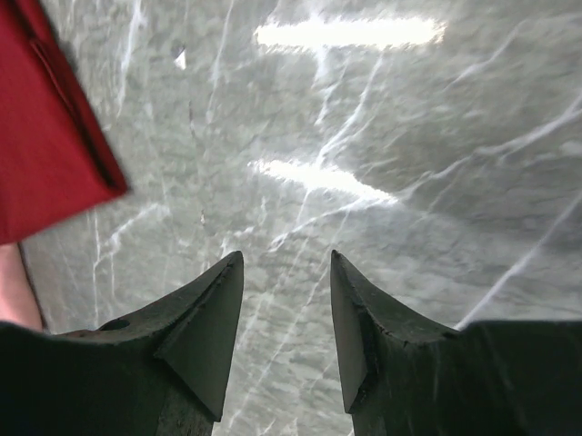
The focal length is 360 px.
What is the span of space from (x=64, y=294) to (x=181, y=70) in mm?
359

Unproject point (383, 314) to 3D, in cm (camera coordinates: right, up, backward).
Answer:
(2.0, -2.3, -8.3)

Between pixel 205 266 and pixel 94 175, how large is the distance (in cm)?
11.7

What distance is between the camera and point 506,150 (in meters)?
0.146

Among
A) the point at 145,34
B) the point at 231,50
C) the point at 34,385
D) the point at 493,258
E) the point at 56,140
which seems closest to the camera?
the point at 34,385

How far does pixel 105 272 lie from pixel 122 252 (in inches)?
1.96

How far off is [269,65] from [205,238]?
132mm

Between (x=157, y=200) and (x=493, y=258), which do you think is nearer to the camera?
(x=493, y=258)

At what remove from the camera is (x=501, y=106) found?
0.462 ft

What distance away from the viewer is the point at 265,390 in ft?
0.968

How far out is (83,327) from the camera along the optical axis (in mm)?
443

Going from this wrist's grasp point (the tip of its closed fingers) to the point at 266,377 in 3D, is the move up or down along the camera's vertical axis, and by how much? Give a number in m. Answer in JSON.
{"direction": "down", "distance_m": 0.112}

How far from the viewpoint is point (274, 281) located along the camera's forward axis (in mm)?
242

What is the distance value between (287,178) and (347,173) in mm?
37

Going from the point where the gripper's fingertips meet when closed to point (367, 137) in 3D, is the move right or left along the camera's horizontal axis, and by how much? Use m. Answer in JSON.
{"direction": "right", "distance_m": 0.039}

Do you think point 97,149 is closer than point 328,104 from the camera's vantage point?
No

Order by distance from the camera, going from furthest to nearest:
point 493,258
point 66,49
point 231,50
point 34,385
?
point 66,49, point 231,50, point 493,258, point 34,385

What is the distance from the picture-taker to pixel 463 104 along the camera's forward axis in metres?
0.147

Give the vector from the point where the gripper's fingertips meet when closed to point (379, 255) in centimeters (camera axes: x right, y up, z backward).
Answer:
(4.9, -0.3, -4.5)

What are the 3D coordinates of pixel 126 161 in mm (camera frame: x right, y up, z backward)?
(-132, 42, -273)

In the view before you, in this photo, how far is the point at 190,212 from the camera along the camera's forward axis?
25.8 centimetres

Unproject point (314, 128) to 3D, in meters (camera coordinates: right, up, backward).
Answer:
(0.008, 0.045, -0.185)

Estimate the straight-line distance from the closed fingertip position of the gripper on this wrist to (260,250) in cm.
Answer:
9.0

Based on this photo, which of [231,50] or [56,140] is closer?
[231,50]

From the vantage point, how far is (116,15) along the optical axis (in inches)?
8.78

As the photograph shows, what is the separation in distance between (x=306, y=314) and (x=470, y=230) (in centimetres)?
12.0

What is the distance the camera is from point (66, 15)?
246 mm
